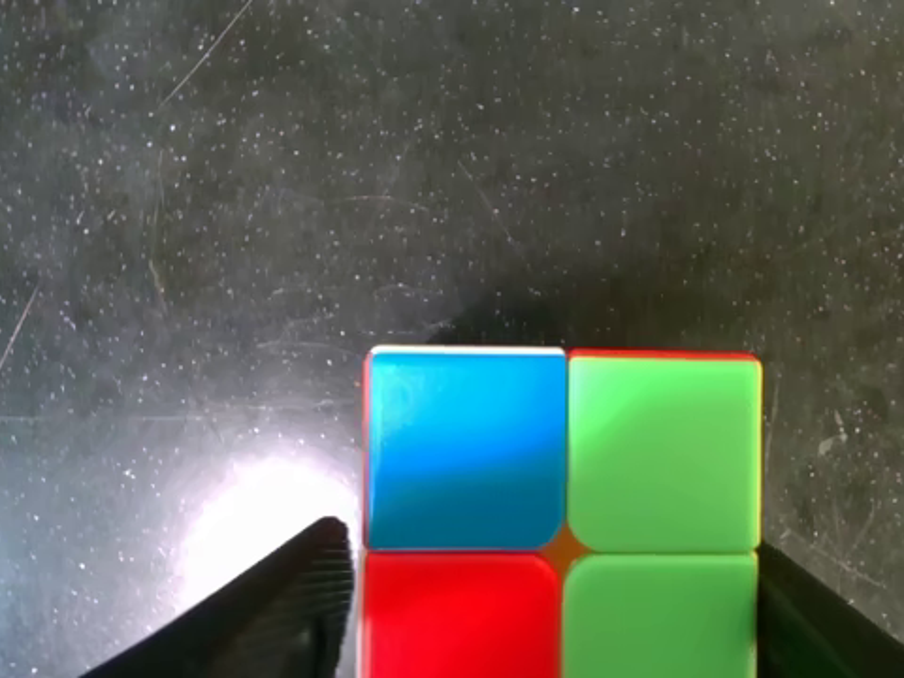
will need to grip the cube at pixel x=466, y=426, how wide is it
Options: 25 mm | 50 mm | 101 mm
25 mm
